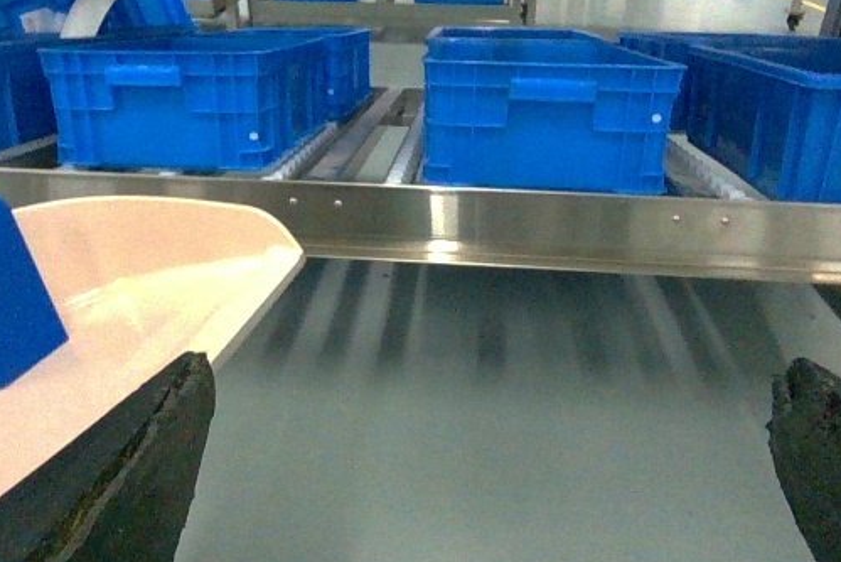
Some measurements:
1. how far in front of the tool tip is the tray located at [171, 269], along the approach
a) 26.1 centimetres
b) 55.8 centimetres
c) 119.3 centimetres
a
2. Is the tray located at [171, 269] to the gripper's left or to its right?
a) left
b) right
a
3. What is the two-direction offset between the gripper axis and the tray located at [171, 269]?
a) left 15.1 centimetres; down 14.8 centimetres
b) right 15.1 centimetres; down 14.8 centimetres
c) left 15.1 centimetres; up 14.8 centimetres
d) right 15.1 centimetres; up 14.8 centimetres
a
